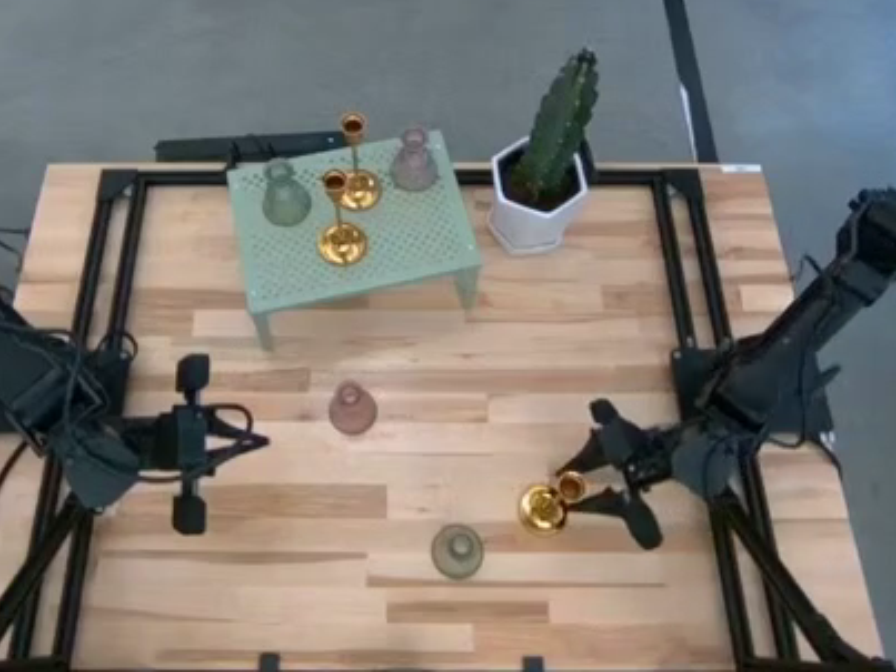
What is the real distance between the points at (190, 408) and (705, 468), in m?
0.55
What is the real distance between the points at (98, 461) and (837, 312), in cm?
74.6
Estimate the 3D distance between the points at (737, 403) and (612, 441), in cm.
14.7
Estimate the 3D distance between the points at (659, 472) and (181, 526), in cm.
54.5
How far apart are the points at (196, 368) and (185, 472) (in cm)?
10.5
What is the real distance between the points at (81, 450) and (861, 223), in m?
0.81
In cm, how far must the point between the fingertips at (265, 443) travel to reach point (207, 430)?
7.0
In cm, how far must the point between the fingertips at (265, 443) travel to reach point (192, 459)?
8.1
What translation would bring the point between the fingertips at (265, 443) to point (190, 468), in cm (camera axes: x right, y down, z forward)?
-6.8, 1.3, -4.9
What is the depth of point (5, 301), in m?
0.85
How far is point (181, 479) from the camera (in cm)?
72.8
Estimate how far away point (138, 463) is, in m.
0.70
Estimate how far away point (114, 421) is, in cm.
71.0
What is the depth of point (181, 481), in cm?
72.7
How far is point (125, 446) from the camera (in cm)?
69.9
